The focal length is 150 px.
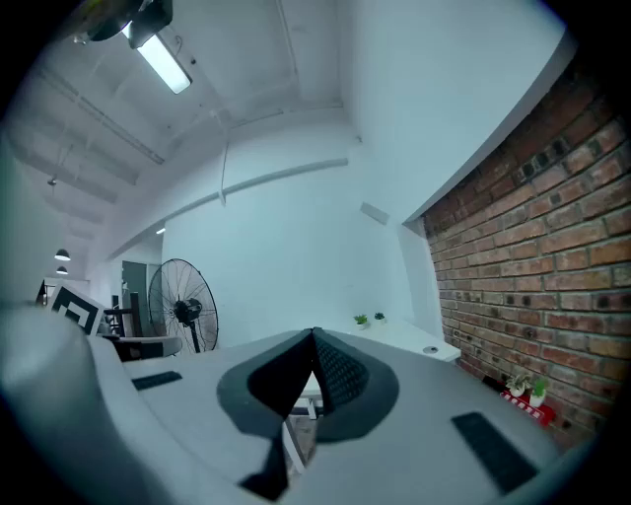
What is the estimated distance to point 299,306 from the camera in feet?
3.37

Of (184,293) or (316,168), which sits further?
(316,168)

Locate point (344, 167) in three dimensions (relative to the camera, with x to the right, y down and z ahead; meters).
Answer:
(0.253, -0.774, 1.182)

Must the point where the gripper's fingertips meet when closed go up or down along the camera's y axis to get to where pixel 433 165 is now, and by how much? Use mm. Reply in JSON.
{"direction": "up", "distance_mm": 438}

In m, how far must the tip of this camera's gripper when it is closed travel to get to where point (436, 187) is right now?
0.75

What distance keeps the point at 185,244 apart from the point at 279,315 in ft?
3.97

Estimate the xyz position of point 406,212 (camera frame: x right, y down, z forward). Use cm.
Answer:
(54.3, -25.6, 79.1)

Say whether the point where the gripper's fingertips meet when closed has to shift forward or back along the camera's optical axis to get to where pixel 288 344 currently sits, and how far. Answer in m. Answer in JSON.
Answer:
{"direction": "back", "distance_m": 0.021}

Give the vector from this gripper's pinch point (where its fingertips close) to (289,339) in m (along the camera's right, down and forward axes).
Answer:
(-0.011, 0.005, -0.013)

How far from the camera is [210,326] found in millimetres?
1063

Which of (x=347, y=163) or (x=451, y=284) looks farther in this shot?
(x=347, y=163)

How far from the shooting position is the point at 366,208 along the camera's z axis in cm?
100.5

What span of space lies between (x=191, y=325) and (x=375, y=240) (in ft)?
4.92

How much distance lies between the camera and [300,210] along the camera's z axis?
1.15 metres

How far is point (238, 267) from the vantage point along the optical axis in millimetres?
1126

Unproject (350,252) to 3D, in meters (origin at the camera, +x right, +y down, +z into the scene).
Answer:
(0.250, -0.017, 1.052)

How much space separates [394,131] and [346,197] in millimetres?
580

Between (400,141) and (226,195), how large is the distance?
147.7 centimetres

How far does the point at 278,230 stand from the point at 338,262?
0.53 meters

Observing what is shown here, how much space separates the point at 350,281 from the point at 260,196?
102.6cm

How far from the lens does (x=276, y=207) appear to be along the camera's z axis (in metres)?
1.18

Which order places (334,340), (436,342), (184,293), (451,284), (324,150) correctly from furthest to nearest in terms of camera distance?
1. (324,150)
2. (184,293)
3. (451,284)
4. (436,342)
5. (334,340)

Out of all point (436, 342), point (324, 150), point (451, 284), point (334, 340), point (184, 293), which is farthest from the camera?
point (324, 150)

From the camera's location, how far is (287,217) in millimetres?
1152

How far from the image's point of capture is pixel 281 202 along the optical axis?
118.2 centimetres

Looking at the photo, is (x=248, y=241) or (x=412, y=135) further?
(x=248, y=241)

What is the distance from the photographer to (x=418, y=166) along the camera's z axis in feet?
1.89
